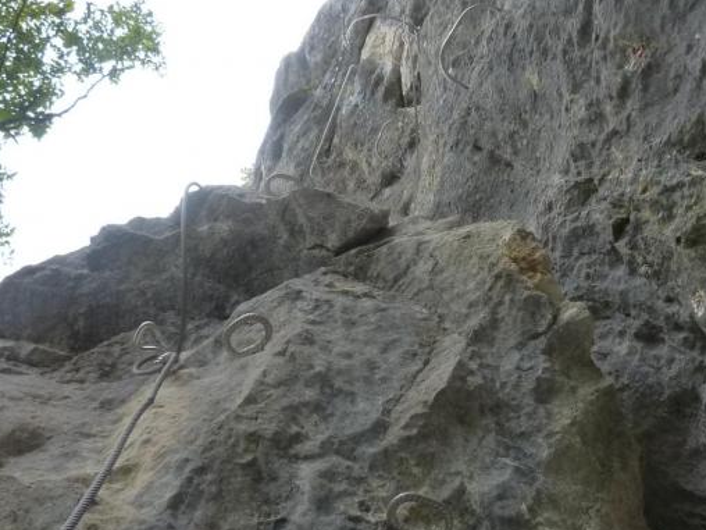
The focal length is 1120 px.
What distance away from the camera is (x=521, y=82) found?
5233 millimetres

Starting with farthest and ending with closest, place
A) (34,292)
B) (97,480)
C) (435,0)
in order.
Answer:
(435,0) → (34,292) → (97,480)

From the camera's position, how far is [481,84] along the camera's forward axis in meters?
5.53

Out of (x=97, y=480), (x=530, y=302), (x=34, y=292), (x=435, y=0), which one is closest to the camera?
(x=97, y=480)

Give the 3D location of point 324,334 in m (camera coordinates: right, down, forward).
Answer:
(-0.10, 0.25, 4.06)

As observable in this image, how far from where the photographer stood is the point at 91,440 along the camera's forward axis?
405 cm

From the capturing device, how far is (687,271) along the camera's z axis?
13.3ft

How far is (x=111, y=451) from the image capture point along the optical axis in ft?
12.5

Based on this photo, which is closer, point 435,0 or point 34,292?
point 34,292

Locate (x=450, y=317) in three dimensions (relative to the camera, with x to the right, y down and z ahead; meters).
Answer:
(0.36, 0.19, 4.13)

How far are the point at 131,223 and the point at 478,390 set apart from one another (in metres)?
2.43

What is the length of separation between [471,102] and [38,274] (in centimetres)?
224

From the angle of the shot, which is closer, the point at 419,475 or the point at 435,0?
the point at 419,475

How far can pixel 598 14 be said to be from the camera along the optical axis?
15.5ft

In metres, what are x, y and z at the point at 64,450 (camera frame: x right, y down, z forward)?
(-1.01, 0.65, 3.97)

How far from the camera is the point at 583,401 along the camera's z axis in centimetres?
371

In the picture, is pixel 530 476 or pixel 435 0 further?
pixel 435 0

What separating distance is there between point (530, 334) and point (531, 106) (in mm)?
1609

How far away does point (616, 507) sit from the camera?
3.58 metres

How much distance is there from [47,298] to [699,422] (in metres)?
2.87

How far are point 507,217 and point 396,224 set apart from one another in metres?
0.52

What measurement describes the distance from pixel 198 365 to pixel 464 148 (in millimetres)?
1897

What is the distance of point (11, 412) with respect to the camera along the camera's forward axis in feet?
13.7
